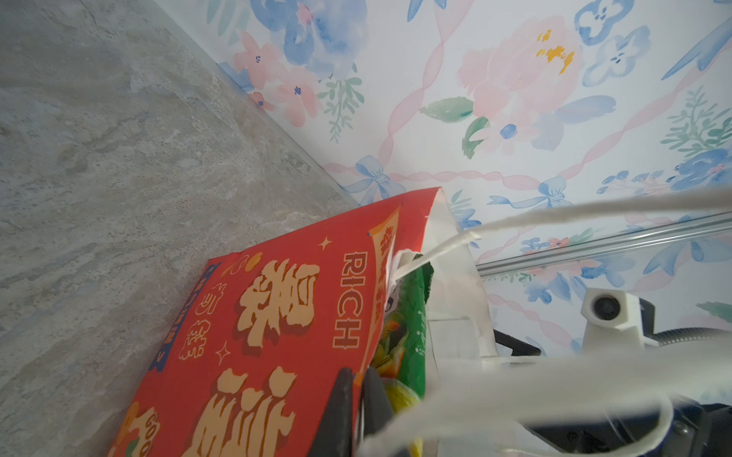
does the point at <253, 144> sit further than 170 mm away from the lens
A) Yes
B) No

A)

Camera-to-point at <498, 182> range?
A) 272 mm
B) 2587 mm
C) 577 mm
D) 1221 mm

C)

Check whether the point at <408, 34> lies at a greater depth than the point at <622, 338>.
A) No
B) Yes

B)

